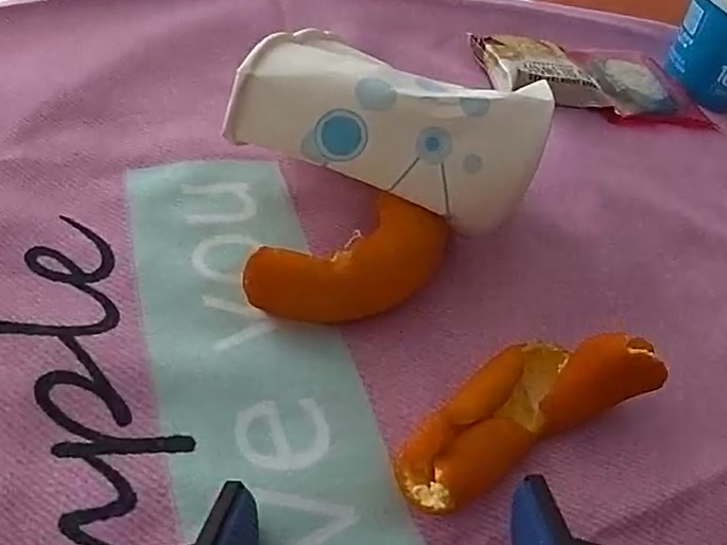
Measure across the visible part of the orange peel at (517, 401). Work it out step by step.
Actual size ≈ 2.1 cm
Endpoints: (491, 357), (540, 439)
Size in the image = sqrt((540 - 491)^2 + (439 - 357)^2) = 96 px
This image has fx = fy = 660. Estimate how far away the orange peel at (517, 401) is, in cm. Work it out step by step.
Depth = focal length * actual size / size in the image = 660 * 2.1 / 96 = 14.4 cm
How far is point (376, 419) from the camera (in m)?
0.142
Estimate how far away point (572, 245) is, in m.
0.195
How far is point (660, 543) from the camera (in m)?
0.138
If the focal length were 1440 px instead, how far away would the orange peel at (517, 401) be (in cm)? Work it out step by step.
Depth = focal length * actual size / size in the image = 1440 * 2.1 / 96 = 31.5 cm
